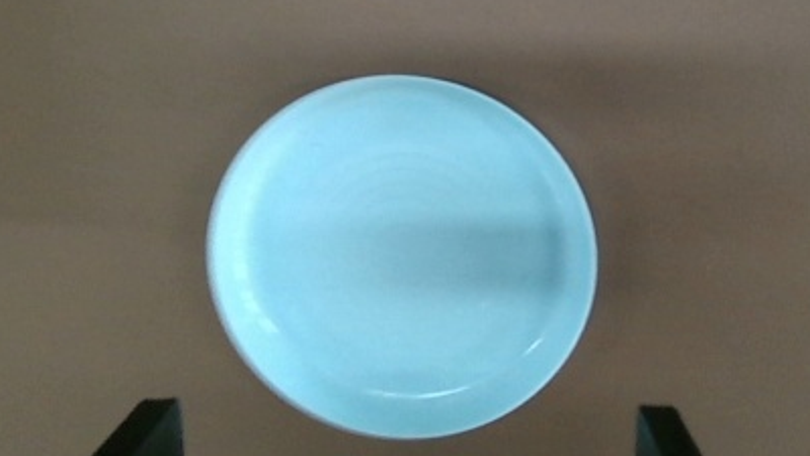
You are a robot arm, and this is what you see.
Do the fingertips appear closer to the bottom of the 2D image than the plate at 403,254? Yes
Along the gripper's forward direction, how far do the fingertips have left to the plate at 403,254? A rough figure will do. 22 cm
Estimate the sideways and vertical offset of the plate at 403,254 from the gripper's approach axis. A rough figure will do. Left by 2 cm; down by 2 cm
